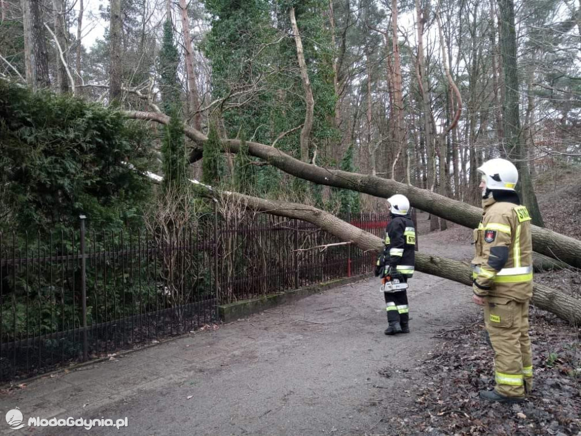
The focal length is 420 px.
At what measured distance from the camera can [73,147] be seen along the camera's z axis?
5.86 metres

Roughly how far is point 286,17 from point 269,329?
14.5m

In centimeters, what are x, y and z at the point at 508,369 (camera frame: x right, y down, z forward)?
(191, 133, 368)

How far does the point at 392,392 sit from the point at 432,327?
2.69m

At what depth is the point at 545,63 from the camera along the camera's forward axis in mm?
11266

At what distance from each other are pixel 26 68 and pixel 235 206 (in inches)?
262

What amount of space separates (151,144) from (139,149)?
22 cm

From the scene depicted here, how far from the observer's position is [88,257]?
5.52 meters

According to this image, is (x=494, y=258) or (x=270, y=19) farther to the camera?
(x=270, y=19)

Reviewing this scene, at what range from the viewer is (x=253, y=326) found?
7.14 metres

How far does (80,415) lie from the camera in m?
4.04

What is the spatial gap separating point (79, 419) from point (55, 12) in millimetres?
13543

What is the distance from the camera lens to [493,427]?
3379mm

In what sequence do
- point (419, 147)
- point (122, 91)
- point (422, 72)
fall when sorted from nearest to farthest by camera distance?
1. point (122, 91)
2. point (422, 72)
3. point (419, 147)

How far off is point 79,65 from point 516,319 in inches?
768

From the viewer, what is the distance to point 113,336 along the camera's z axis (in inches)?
228

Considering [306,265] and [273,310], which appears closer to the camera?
[273,310]

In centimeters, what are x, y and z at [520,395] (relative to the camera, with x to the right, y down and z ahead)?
(200, 155, 365)

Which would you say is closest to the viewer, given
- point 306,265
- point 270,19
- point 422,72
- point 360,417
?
point 360,417

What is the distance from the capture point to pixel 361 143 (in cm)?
2797

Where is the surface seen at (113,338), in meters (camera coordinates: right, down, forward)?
(-2.45, 1.67, 5.80)

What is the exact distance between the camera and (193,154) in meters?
11.8
